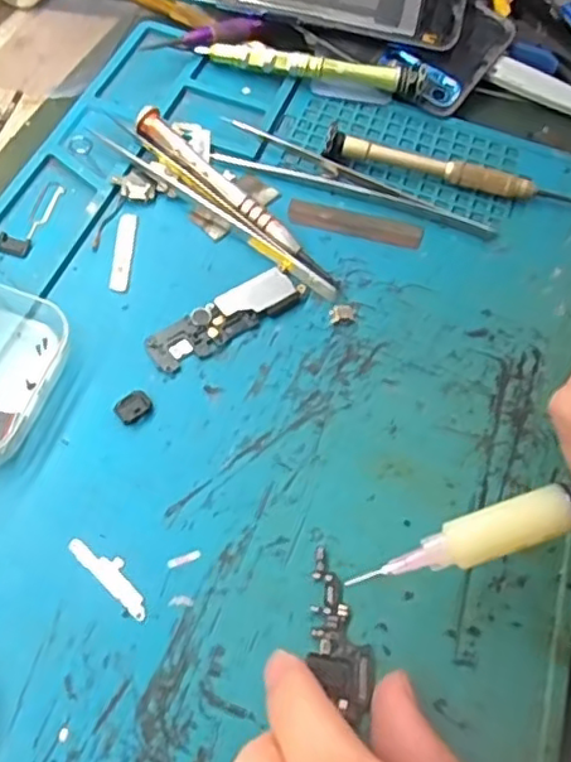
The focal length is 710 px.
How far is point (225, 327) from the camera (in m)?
0.268
